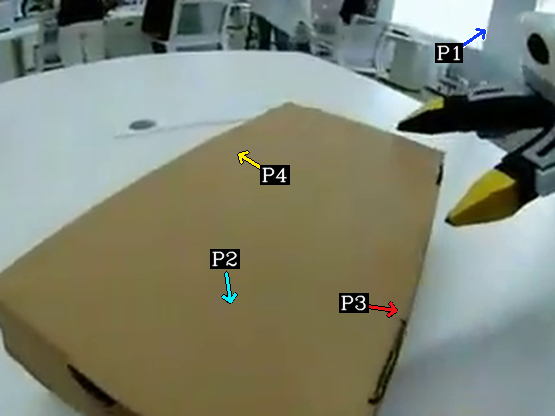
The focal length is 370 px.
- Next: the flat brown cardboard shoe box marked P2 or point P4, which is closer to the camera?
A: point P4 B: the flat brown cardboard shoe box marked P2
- B
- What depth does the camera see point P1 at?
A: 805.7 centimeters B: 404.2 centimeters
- B
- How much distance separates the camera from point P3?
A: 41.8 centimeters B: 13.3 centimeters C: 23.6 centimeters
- B
